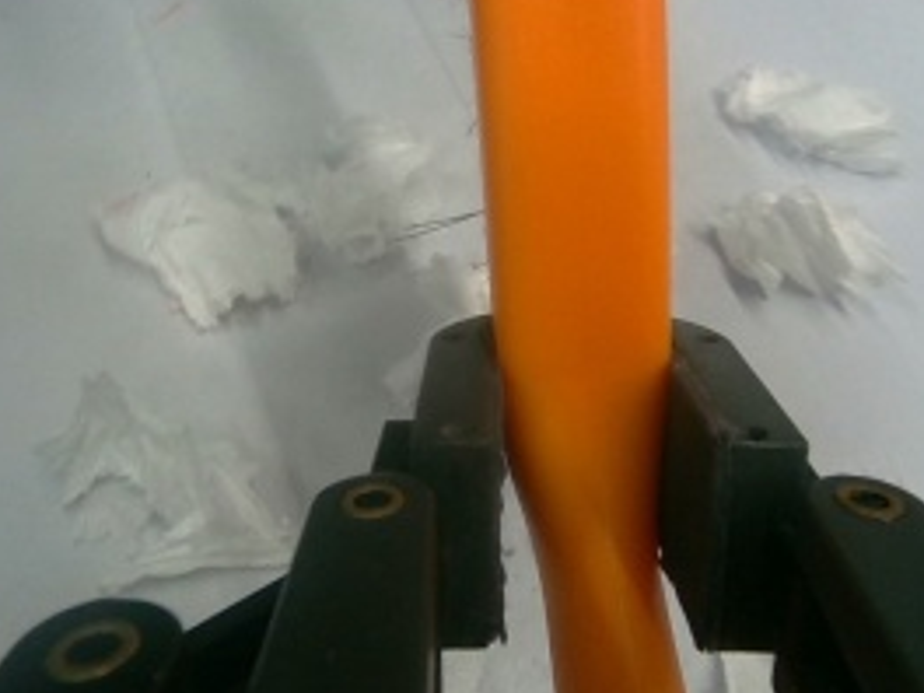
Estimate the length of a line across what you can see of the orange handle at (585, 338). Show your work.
Actual size ≈ 2.1 cm
Edge pixels: (500, 342), (671, 335)
Apparent size = sqrt((671 - 500)^2 + (342 - 335)^2) = 171 px
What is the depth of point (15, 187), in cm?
22.7
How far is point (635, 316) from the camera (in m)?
0.088
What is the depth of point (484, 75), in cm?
8.4
